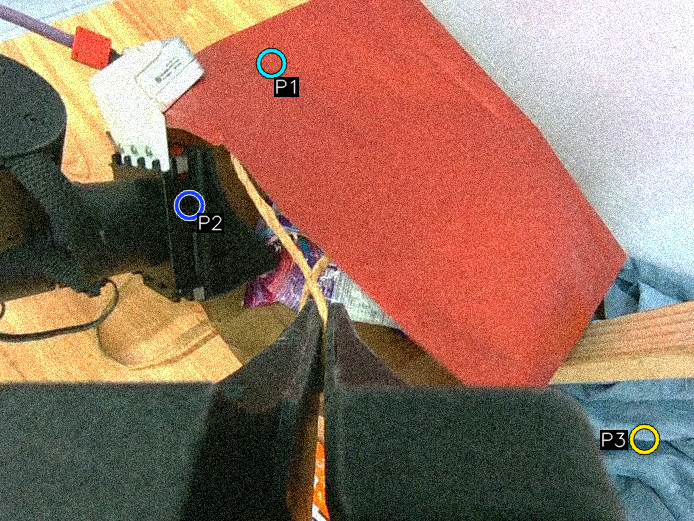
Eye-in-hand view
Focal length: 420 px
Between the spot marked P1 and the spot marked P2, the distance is 11.7 centimetres.
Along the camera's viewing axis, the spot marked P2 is 25.5 centimetres out.
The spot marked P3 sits 28.2 centimetres from the camera.
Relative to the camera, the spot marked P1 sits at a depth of 29.1 centimetres.
